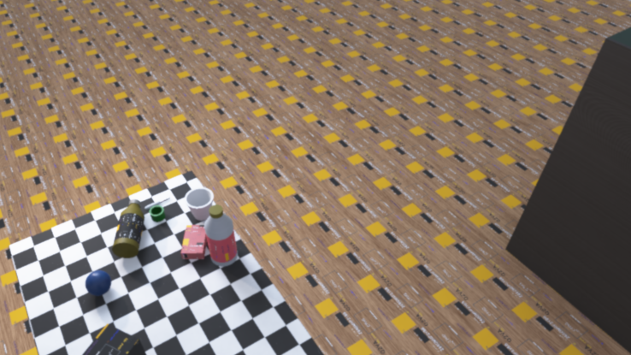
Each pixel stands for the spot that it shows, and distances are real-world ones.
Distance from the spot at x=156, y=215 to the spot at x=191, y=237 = 12.7 cm
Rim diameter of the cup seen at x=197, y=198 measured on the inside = 6.4 cm
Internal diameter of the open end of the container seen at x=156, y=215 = 3.0 cm
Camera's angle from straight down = 46 deg
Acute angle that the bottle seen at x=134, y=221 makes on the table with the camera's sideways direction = 84 deg
